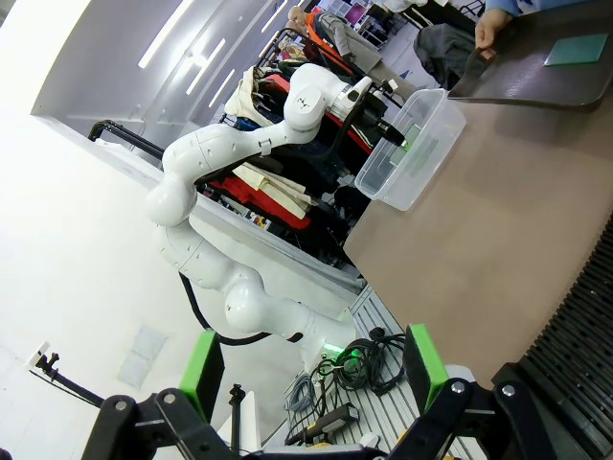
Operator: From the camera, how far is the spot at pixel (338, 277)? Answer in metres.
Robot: 2.427 m
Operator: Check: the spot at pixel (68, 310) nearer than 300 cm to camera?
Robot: yes
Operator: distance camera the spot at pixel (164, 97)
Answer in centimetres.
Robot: 409.7 cm
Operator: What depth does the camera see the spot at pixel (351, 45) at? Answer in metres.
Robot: 2.881 m
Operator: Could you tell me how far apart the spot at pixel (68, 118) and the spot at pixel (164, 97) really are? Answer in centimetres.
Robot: 228.0 cm
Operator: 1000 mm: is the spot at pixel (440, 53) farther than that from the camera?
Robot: yes
